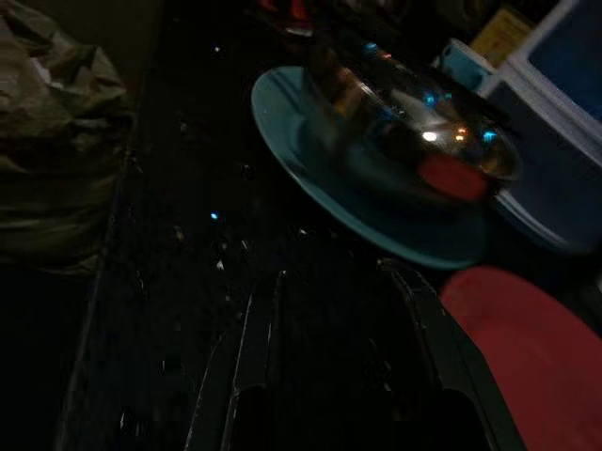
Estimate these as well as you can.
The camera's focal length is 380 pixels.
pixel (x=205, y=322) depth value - 18 cm
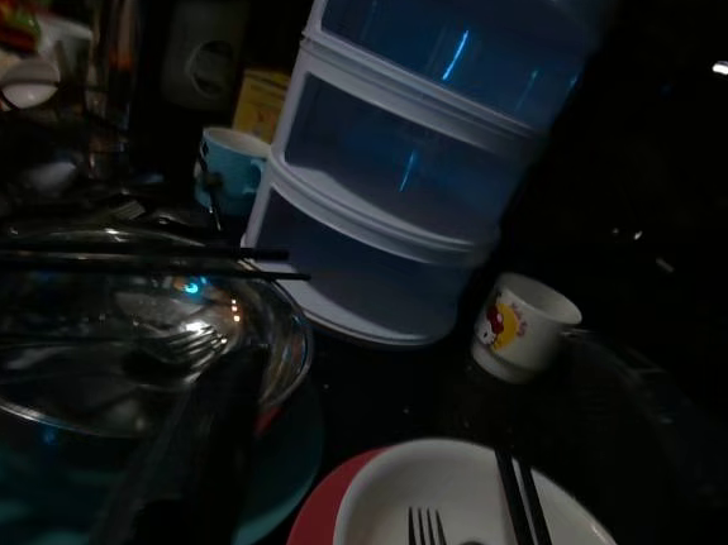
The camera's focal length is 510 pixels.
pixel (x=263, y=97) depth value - 59 cm
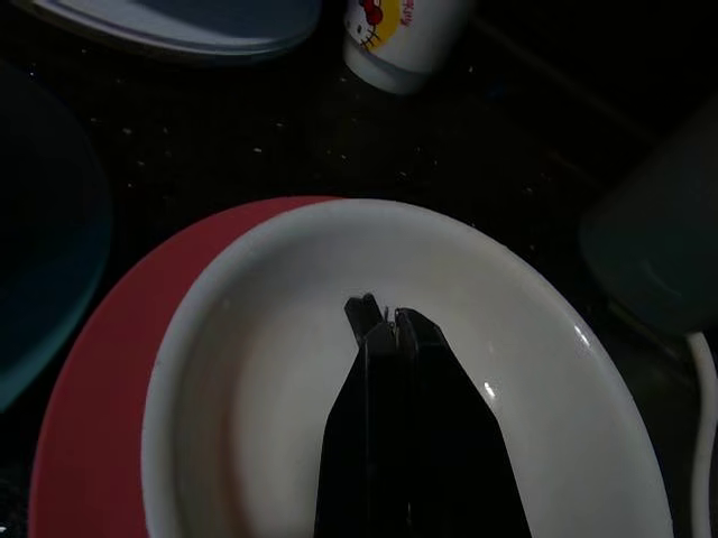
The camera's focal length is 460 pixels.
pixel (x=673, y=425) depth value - 24 cm
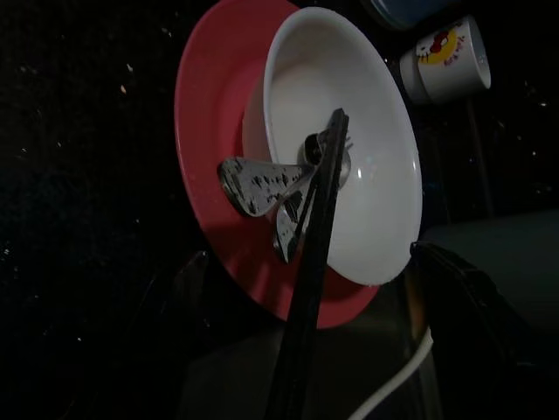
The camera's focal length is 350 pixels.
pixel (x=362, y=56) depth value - 22 cm
